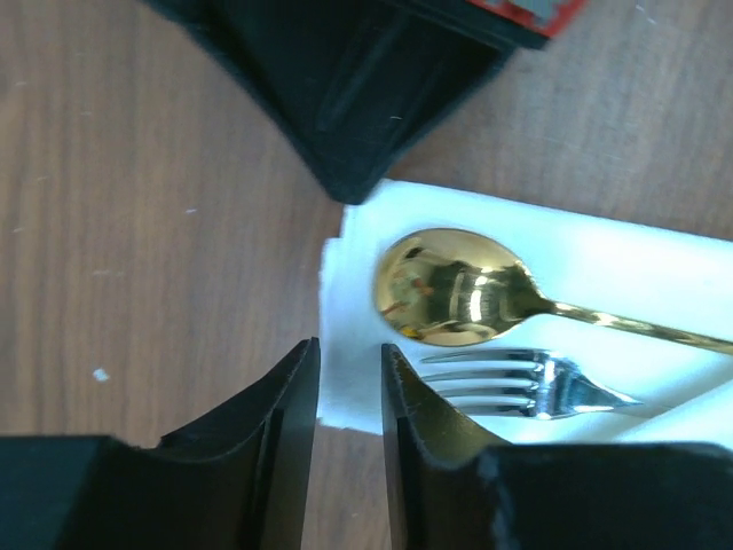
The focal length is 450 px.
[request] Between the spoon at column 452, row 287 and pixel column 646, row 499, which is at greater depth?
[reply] The spoon at column 452, row 287 is deeper.
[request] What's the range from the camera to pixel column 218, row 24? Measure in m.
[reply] I'd say 0.090m.
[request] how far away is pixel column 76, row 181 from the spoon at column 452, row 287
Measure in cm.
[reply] That's roughly 15.1cm.
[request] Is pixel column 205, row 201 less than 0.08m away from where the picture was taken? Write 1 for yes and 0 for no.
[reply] 0
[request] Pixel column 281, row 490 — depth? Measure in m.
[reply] 0.085m, roughly.
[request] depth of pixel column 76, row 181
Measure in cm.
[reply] It's roughly 17.4cm from the lens.
